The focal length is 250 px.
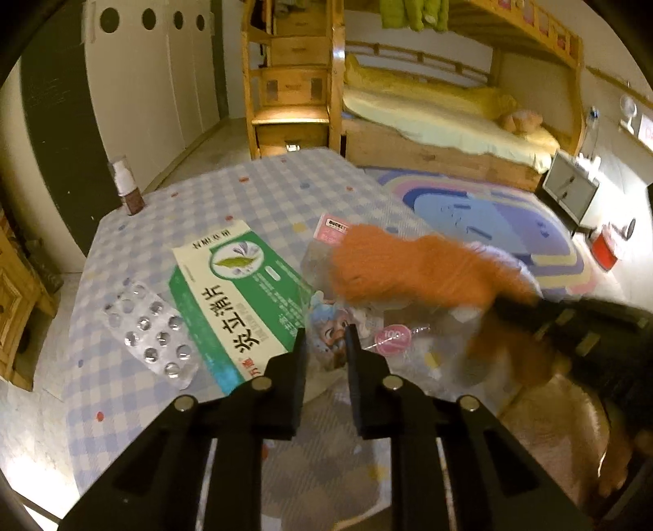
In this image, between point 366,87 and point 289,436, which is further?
point 366,87

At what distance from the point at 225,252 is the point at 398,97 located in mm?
1788

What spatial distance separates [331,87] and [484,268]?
1222 mm

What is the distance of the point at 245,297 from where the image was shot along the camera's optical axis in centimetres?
18.1

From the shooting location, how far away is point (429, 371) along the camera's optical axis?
0.16 metres

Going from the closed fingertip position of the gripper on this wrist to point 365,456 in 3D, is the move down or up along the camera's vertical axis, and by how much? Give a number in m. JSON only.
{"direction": "down", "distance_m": 0.077}

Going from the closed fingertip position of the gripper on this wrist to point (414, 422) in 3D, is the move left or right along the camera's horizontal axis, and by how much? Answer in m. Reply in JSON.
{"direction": "right", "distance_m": 0.025}

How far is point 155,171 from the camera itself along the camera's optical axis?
115.7 cm

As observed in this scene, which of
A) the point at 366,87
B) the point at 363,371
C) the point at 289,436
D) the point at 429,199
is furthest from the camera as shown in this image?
the point at 366,87

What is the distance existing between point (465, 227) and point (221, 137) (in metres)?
1.91

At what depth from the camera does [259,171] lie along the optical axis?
360 mm

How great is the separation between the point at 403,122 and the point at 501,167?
0.76 meters

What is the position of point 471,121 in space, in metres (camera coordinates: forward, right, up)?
(1.259, 0.990, 1.051)

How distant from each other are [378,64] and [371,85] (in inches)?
23.48

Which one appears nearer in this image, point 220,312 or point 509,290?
point 509,290

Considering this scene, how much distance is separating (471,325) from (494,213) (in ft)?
4.07

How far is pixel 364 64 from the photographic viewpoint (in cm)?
179.2

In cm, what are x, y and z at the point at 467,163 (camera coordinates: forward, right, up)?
(122.5, 84.8, 67.6)

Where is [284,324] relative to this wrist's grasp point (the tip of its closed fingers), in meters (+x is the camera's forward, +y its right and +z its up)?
(0.037, -0.028, 0.003)

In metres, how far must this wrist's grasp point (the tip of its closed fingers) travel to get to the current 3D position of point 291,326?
0.04

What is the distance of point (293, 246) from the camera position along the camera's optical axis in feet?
0.81

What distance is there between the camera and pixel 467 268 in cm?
14.2

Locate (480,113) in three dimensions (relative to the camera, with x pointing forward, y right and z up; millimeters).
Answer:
(1658, 1455, 1534)

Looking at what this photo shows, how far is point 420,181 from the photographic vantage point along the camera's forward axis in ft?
4.03

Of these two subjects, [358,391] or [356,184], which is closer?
[358,391]

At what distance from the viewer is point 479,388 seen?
15.0cm

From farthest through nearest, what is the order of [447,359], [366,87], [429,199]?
[366,87]
[429,199]
[447,359]
